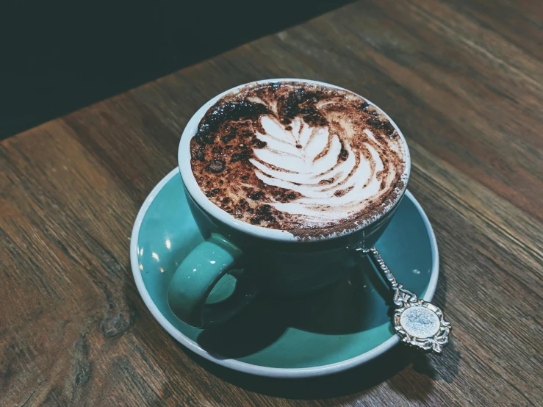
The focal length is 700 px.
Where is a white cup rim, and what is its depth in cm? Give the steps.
Pixel: (245, 225)
Endpoints: (179, 166), (406, 184)
Size in the image = sqrt((406 - 179)^2 + (184 - 166)^2) = 228 px
True size: about 10.3 cm
Depth = focal length * true size / size in the image = 700 * 10.3 / 228 = 31.6 cm
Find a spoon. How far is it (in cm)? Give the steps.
Pixel: (414, 314)
Endpoints: (366, 249), (441, 352)
Size in the image = sqrt((441 - 366)^2 + (352 - 249)^2) = 127 px
True size: about 6.0 cm
Depth = focal length * true size / size in the image = 700 * 6.0 / 127 = 33.1 cm
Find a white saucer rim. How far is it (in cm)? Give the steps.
Pixel: (245, 364)
Endpoints: (139, 289), (430, 300)
Size in the image = sqrt((430 - 139)^2 + (300 - 289)^2) = 291 px
True size: about 13.3 cm
Depth = focal length * true size / size in the image = 700 * 13.3 / 291 = 32.0 cm
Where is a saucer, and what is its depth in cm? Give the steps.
Pixel: (282, 319)
Endpoints: (134, 279), (430, 299)
Size in the image = sqrt((430 - 134)^2 + (299 - 279)^2) = 297 px
True size: about 14.6 cm
Depth = focal length * true size / size in the image = 700 * 14.6 / 297 = 34.4 cm
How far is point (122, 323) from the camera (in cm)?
34.4
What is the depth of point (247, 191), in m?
0.320
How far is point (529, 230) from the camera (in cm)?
39.1
